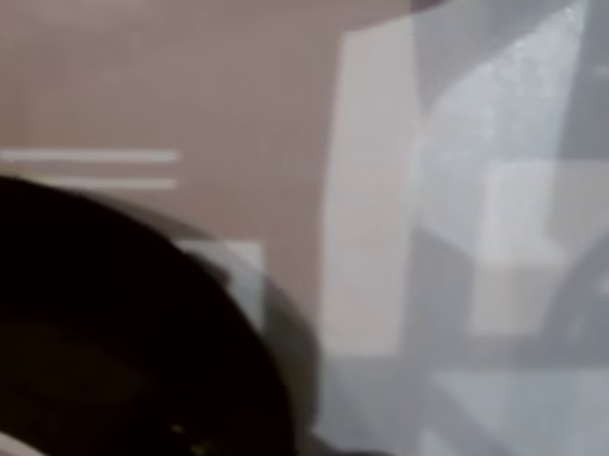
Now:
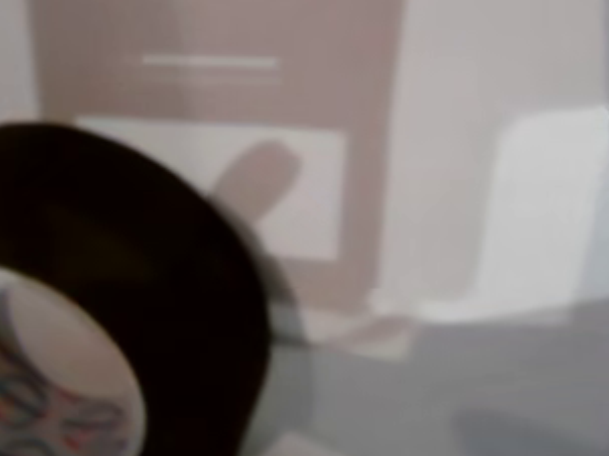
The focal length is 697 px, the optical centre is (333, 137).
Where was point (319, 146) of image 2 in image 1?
moved
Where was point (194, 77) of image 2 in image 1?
moved
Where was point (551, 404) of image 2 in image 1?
out of view
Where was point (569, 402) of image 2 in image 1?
out of view
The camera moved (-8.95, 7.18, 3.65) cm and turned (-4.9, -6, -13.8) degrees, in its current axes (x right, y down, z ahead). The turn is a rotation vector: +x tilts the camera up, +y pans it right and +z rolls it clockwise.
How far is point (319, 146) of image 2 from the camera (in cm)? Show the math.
Match in image 1: it moved, so can't triangulate
Depth by eye ~ 9.3 cm
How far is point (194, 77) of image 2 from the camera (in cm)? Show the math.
Match in image 1: it moved, so can't triangulate
Depth by eye ~ 9.3 cm
